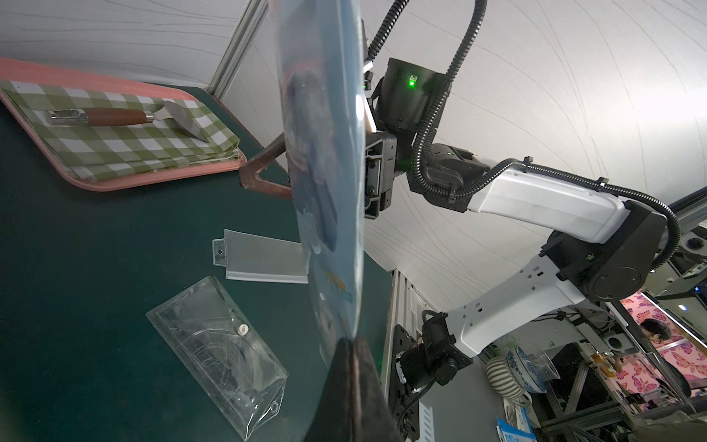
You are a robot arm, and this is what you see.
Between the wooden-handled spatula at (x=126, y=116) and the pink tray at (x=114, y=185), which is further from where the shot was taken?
wooden-handled spatula
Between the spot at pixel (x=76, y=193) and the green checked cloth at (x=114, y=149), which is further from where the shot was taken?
green checked cloth at (x=114, y=149)
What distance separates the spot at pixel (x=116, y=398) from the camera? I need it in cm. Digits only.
22.5
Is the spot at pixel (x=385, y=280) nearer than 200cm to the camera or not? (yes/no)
Yes.
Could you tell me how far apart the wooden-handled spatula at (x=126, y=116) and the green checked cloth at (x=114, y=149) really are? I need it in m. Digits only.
0.064
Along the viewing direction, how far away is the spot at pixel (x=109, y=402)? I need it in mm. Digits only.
221
